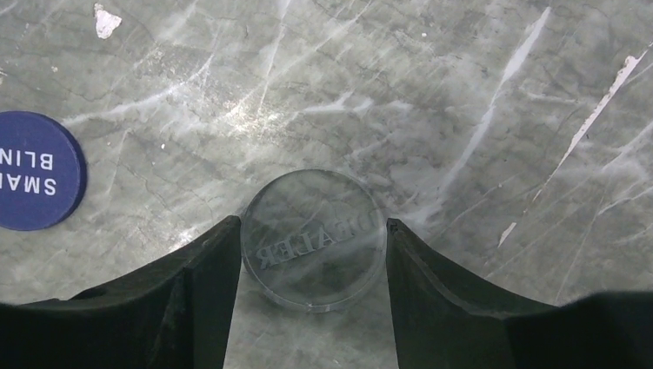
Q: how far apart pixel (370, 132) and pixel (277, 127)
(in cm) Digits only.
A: 3.7
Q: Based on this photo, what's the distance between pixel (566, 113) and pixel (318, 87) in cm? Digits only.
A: 10.0
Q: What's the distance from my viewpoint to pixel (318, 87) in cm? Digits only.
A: 14.8
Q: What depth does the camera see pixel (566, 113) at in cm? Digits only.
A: 15.0
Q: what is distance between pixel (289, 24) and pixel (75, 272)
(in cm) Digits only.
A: 13.4
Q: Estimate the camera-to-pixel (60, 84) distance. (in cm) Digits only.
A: 14.7
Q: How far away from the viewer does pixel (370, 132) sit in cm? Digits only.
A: 15.0
